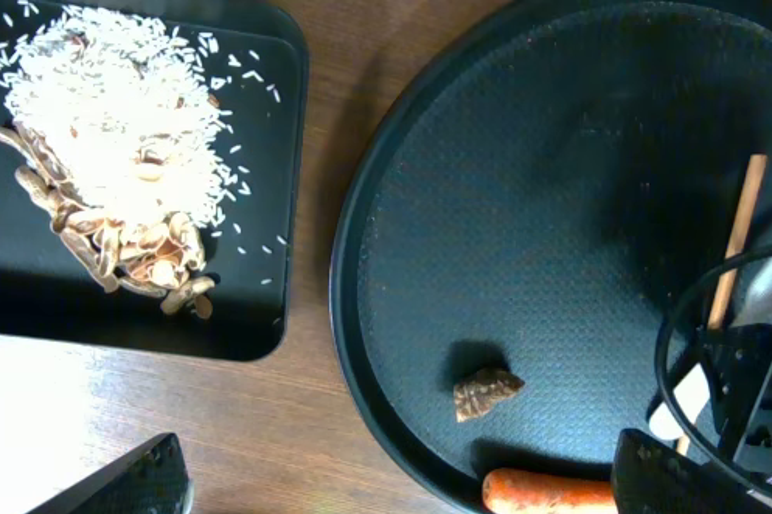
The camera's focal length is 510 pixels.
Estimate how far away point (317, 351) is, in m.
0.33
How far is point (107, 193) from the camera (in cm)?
27.9
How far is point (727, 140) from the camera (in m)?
0.30
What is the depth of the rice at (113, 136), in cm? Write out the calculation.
Real span ≈ 8.9 cm
Opposite edges: (70, 174), (193, 70)
Span in the image = √((193 - 70)² + (174 - 70)²) = 161 px
Depth = focal length · real span / span in the image = 510 · 8.9 / 161 = 28.2 cm
